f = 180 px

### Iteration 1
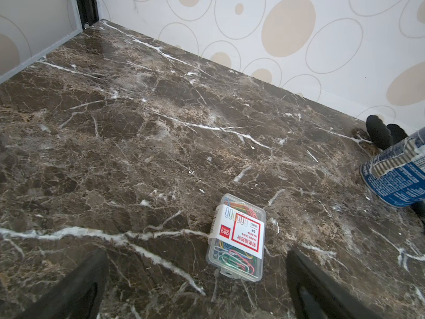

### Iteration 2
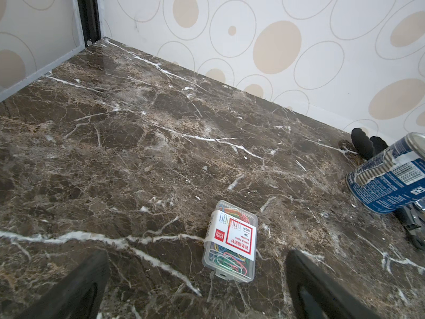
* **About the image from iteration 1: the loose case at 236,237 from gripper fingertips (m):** 0.091

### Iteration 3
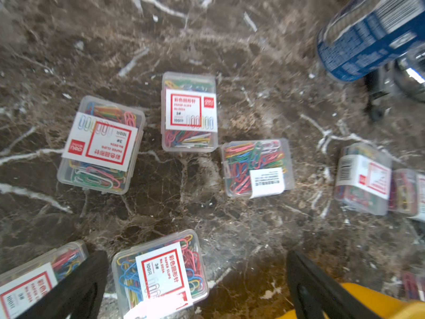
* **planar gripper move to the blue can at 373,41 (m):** right: 0.191 / up: 0.107
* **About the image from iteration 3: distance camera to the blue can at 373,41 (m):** 0.191
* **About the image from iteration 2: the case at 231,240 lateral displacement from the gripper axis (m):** right: 0.038
